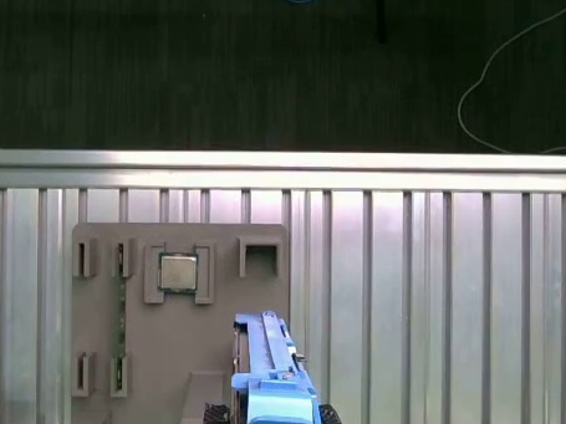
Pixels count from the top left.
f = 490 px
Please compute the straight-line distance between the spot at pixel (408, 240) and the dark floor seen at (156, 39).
1.03m
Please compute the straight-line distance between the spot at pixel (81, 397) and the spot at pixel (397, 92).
1.14m
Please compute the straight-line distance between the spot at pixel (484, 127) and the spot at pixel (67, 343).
1.24m
